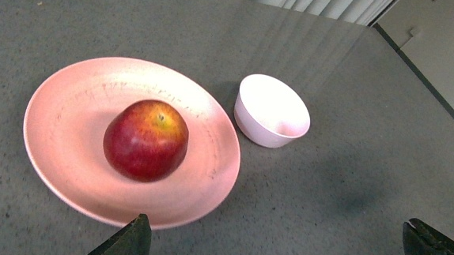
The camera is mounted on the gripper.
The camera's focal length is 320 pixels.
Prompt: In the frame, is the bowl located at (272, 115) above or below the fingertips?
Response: In the frame, the bowl located at (272, 115) is above the fingertips.

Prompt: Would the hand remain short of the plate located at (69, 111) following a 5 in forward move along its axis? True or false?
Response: true

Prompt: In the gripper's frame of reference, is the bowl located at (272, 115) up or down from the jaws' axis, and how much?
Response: For the arm to point straight at the bowl located at (272, 115), its up/down shift in the gripper's own frame is 4.7 in down.

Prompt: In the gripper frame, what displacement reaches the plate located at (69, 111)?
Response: The gripper should go 7.7 in left, 2.0 in down and 9.4 in forward.

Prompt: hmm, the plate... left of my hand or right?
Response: For the plate, it's left.

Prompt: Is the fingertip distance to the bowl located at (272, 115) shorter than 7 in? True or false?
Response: false

